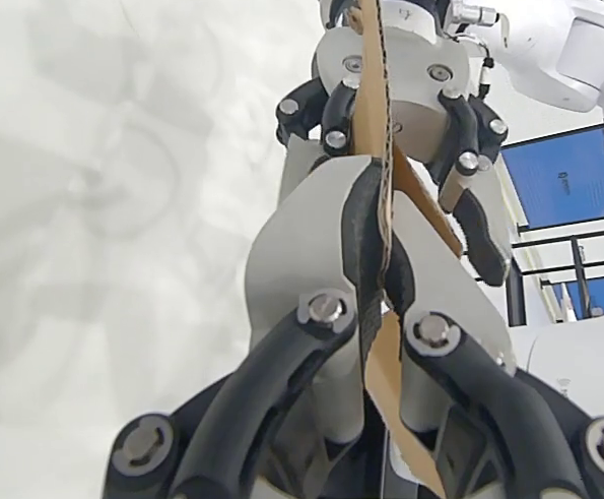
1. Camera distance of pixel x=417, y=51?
Approx. 213mm
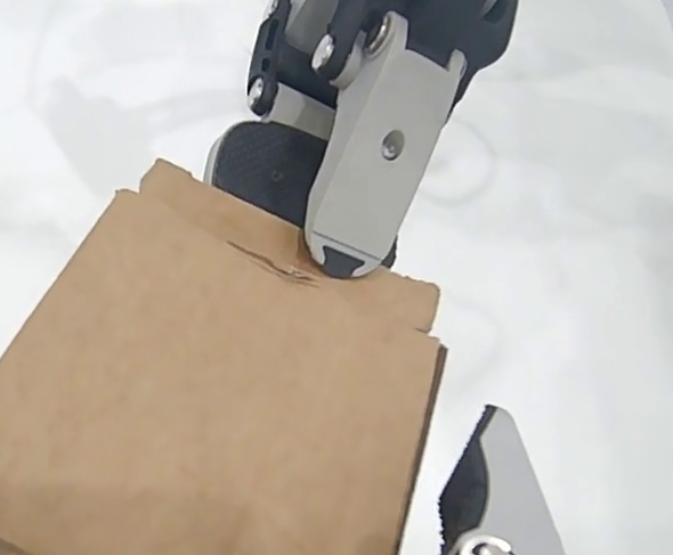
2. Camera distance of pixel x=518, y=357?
Approx. 256mm
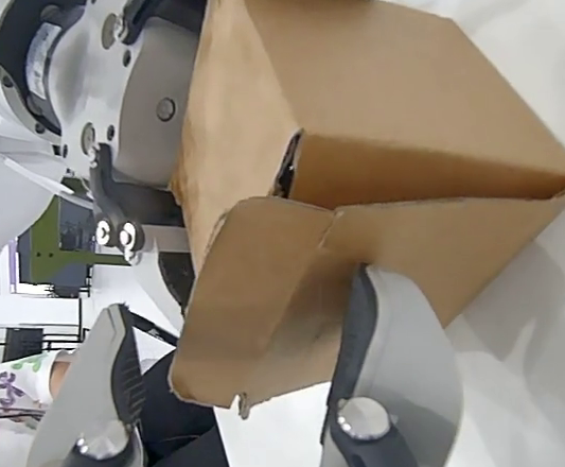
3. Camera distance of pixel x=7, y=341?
Approx. 3868mm
